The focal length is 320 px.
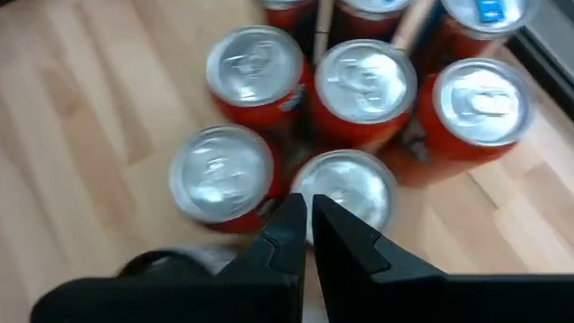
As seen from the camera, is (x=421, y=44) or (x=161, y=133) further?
(x=161, y=133)

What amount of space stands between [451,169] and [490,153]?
0.116ft

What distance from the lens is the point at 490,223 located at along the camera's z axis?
1.078 feet

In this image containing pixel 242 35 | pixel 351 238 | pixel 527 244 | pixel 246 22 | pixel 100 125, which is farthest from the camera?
pixel 246 22

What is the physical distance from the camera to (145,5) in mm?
400

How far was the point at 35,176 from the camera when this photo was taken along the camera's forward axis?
0.351 metres

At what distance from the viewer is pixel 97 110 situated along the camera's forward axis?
368mm

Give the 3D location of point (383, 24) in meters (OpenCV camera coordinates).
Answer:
(0.059, -0.084, 0.197)

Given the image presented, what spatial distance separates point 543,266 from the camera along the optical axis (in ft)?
1.044

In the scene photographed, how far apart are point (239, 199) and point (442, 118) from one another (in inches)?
4.80

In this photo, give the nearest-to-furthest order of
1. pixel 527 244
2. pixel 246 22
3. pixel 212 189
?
pixel 212 189
pixel 527 244
pixel 246 22

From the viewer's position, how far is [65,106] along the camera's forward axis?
1.215 feet

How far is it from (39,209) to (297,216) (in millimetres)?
373

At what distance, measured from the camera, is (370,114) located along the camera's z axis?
0.185 metres

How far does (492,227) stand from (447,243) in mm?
49

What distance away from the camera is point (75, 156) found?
1.167 feet

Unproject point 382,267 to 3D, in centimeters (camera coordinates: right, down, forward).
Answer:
(1.8, 2.0, 6.1)

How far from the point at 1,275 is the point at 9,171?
0.361ft

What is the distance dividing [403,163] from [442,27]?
0.097 m

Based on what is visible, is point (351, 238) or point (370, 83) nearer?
point (351, 238)

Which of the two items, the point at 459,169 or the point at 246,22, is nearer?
the point at 459,169

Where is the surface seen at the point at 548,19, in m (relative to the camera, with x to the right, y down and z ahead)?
(0.309, -0.167, 0.381)

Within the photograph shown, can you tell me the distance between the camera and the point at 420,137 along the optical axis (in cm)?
20.1
